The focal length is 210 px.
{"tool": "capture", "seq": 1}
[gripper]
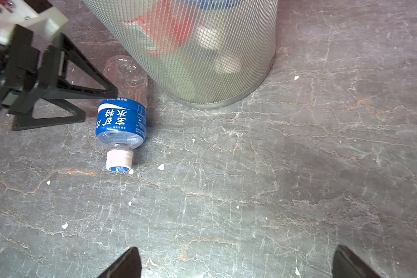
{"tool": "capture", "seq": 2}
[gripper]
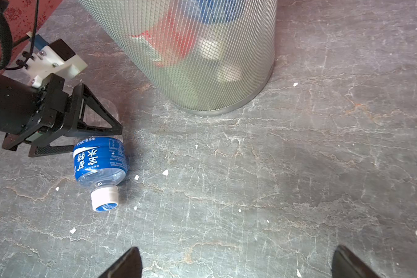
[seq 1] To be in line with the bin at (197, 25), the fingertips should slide 3 centimeters left.
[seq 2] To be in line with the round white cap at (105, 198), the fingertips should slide 17 centimeters left.
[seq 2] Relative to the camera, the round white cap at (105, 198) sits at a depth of 28 centimeters.
